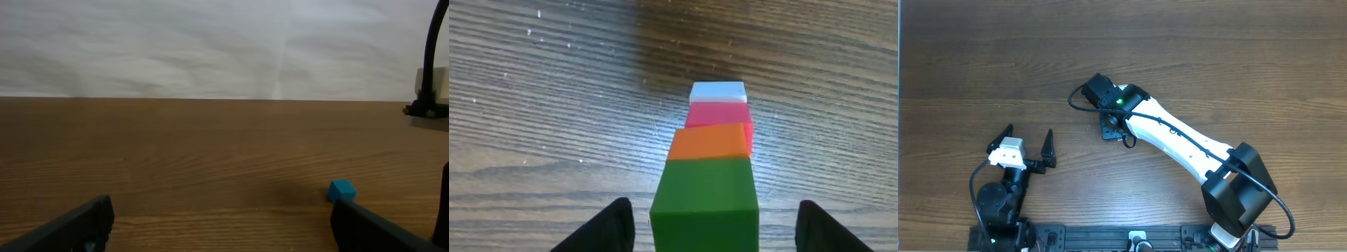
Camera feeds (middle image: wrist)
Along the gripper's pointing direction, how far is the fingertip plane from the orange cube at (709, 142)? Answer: 2.0 cm.
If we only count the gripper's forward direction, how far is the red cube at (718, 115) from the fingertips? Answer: 4.3 cm.
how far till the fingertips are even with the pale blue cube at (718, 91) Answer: 7.2 cm.
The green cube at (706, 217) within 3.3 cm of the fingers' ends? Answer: Yes.
